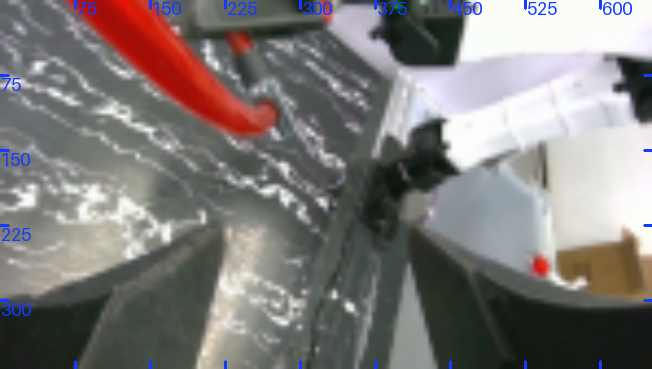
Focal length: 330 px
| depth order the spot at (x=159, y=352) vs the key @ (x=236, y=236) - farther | The key @ (x=236, y=236). |
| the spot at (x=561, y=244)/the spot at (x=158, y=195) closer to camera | The spot at (x=158, y=195). |
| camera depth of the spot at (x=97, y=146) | 364 millimetres. |
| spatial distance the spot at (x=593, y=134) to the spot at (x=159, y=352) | 3261 millimetres. |
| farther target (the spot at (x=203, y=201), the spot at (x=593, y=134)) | The spot at (x=593, y=134). |
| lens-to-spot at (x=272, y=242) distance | 437 millimetres. |
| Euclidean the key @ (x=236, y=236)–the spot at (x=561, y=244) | 2506 millimetres. |
